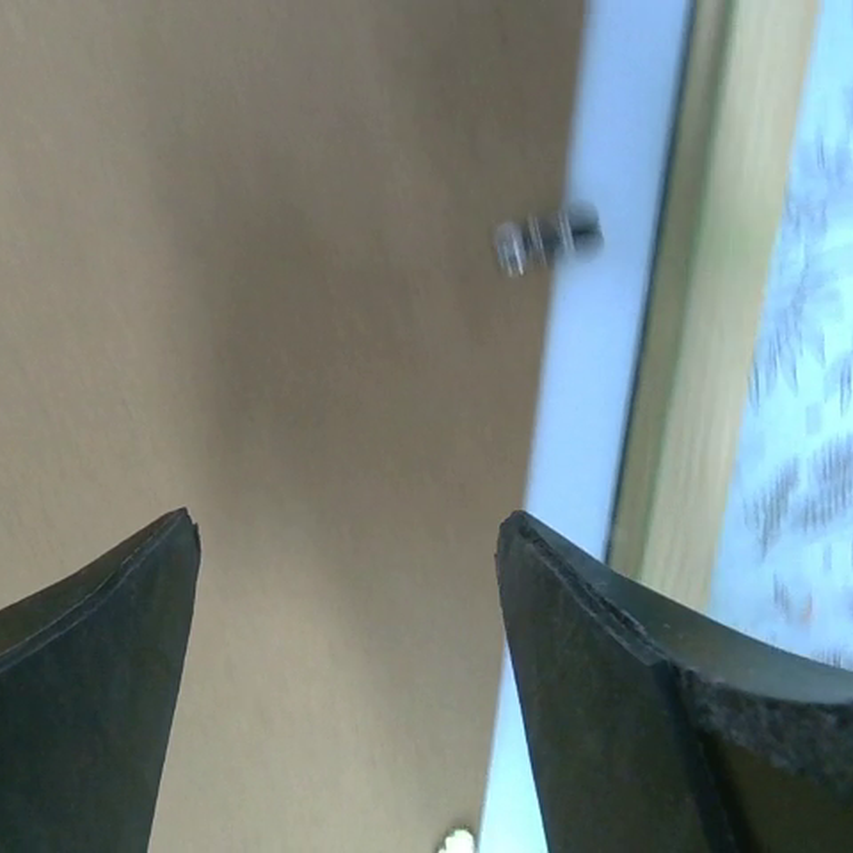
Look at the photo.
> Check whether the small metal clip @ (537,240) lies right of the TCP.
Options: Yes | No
Yes
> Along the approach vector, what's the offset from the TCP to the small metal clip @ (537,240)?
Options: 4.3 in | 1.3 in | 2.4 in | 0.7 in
2.4 in
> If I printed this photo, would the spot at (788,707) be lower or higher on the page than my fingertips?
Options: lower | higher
lower
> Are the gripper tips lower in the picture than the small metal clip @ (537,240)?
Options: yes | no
yes
